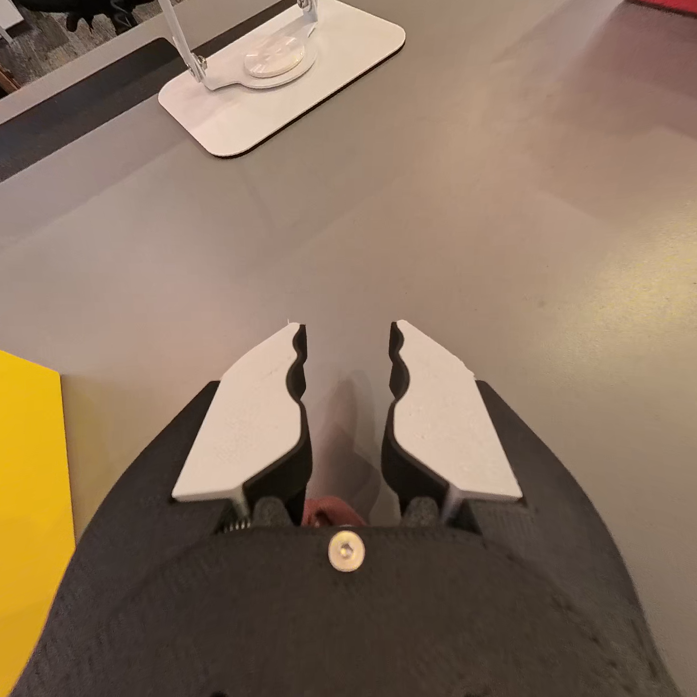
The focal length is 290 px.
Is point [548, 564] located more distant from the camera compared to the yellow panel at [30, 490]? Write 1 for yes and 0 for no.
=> 0
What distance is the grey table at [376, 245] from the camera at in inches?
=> Approximately 7.9 in
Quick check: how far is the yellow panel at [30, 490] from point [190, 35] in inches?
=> Approximately 19.7 in
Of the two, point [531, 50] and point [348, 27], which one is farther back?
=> Point [348, 27]
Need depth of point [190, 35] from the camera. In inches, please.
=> Approximately 14.1 in
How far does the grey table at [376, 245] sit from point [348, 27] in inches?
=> Approximately 11.0 in
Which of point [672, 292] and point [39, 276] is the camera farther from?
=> Point [39, 276]
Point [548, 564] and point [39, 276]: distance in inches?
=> Approximately 14.0 in
